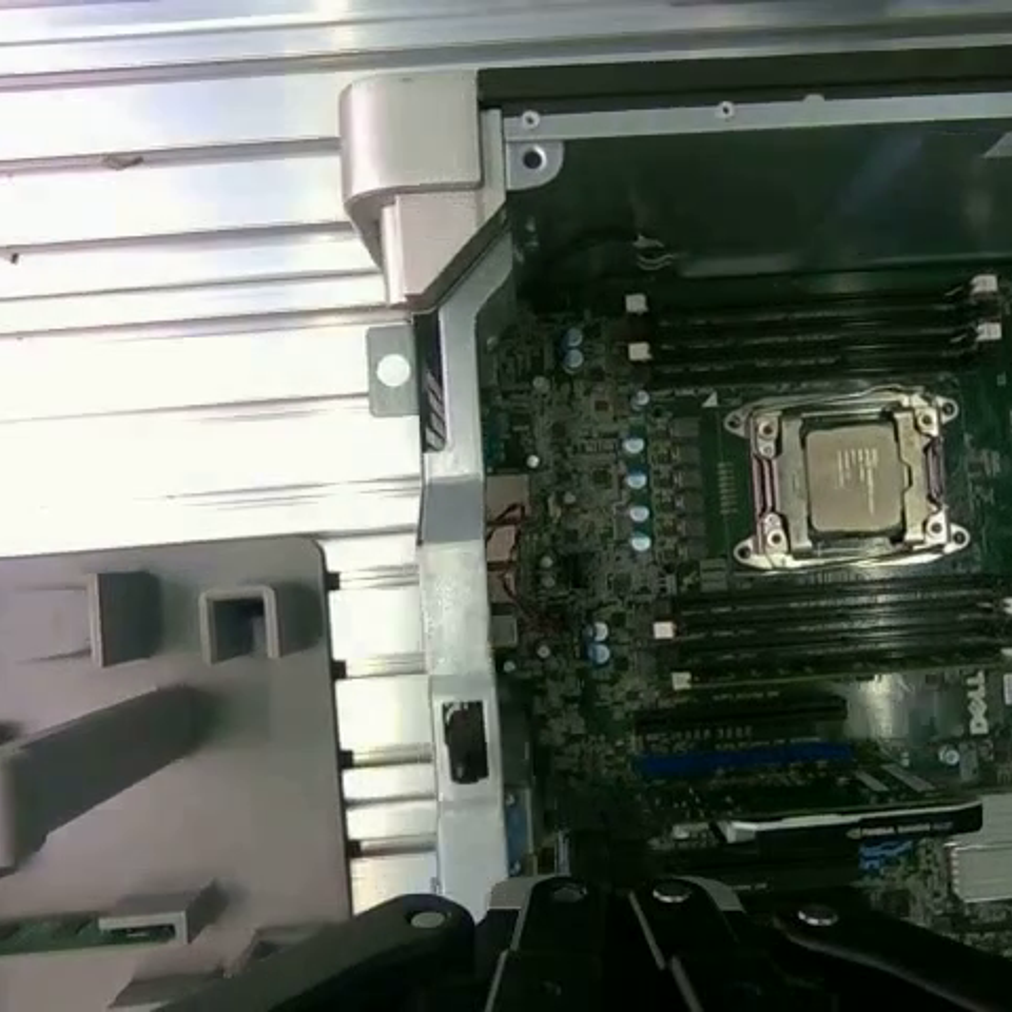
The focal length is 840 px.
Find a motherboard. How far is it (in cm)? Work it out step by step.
Location: (829, 538)
Endpoints: (822, 278), (848, 889)
Apparent span = sqrt((848 - 822)^2 + (889 - 278)^2) = 612 px
Actual span: about 26.2 cm
Depth = focal length * actual span / apparent span = 840 * 26.2 / 612 = 36.0 cm
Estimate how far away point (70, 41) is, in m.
0.38
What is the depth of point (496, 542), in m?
0.33
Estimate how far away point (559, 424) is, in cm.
35.9
